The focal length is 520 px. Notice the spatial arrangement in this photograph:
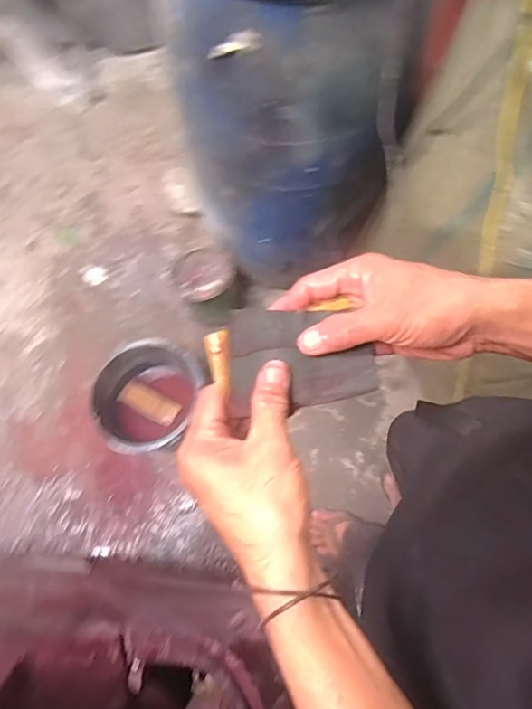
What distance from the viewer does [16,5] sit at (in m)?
1.544

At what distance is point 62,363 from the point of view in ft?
4.786

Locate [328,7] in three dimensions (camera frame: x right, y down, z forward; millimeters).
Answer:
(85, -466, 697)

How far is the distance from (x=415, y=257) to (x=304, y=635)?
0.841 m

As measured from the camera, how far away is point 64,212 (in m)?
1.611

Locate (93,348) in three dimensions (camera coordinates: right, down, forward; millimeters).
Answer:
(-485, -17, 1473)

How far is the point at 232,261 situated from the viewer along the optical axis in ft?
4.494

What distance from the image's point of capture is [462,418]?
62.6 cm

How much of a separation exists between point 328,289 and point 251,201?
71.6 centimetres

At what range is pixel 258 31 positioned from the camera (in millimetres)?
723

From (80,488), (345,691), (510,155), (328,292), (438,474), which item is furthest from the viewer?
(80,488)

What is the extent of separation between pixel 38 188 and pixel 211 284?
67.8 cm

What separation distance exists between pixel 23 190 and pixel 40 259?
0.211 metres

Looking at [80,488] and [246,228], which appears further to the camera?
[80,488]

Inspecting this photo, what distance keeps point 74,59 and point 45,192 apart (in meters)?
0.496

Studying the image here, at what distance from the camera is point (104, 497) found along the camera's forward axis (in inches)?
53.41

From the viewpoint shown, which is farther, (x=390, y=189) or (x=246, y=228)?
(x=246, y=228)

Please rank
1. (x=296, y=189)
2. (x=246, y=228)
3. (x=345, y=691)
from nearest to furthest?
1. (x=345, y=691)
2. (x=296, y=189)
3. (x=246, y=228)

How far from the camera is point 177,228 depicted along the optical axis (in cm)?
156.0

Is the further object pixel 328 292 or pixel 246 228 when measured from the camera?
pixel 246 228

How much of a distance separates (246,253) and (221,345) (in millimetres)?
919

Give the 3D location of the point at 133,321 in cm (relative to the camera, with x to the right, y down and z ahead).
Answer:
(-37.1, -9.3, 146.4)

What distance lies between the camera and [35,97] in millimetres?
1653
